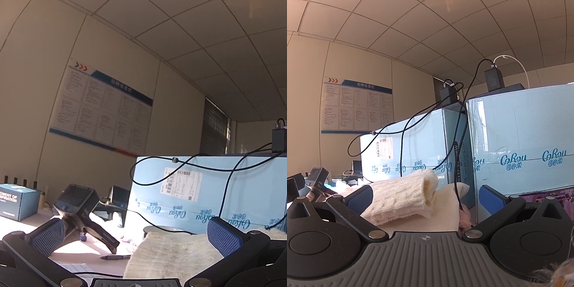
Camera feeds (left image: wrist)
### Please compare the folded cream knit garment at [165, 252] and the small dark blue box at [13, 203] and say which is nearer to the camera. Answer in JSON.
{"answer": "folded cream knit garment"}

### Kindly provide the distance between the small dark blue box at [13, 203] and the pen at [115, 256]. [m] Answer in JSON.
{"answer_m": 0.36}

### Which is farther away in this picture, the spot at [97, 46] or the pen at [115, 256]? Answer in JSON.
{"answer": "spot at [97, 46]"}

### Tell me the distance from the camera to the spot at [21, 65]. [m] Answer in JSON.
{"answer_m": 1.70}

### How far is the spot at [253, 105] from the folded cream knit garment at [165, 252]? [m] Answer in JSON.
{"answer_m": 3.92}

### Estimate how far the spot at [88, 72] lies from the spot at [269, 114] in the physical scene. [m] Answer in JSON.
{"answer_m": 3.36}

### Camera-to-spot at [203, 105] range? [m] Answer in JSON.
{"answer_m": 3.62}

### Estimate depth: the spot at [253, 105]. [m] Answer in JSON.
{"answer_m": 3.57}

